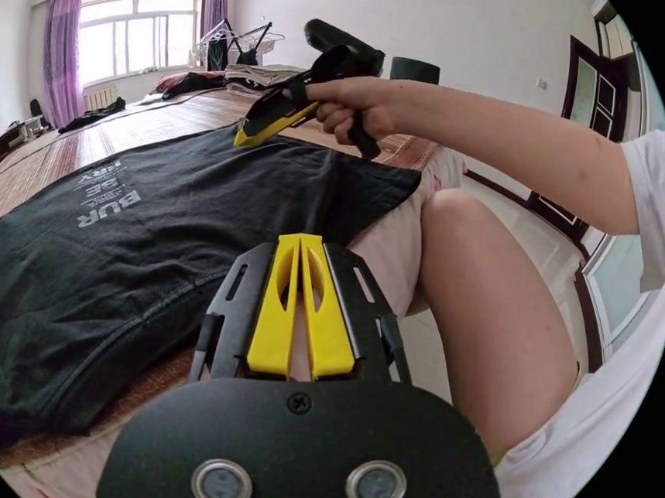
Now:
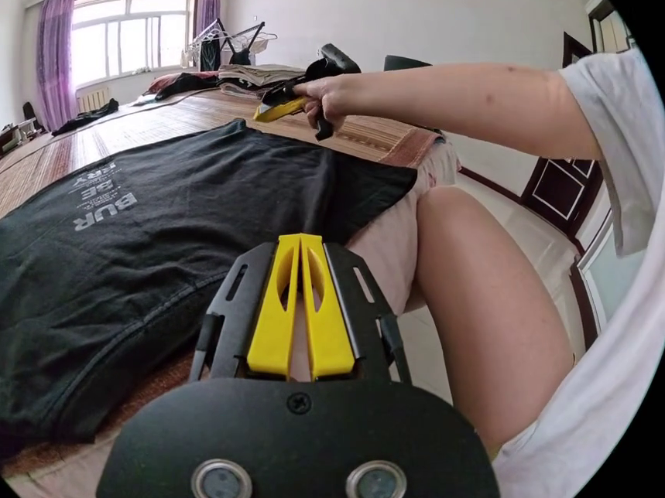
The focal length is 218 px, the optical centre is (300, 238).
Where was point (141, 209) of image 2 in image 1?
[144, 207]
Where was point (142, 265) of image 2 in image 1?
[144, 262]
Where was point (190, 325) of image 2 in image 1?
[188, 322]
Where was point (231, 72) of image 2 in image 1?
[238, 72]
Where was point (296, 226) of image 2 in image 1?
[297, 226]
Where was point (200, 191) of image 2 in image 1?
[204, 190]
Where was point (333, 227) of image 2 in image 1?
[334, 228]
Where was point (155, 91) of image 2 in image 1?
[162, 90]
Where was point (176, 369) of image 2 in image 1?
[173, 365]
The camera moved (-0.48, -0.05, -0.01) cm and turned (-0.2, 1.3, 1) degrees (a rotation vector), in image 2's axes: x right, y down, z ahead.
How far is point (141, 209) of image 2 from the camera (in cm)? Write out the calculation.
Same point in image 1: (144, 207)
Lens distortion: too large to triangulate
Depth by eye: about 25.6 cm
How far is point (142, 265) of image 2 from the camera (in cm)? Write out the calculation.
Same point in image 1: (144, 262)
Lens distortion: too large to triangulate
Depth by eye: about 18.3 cm
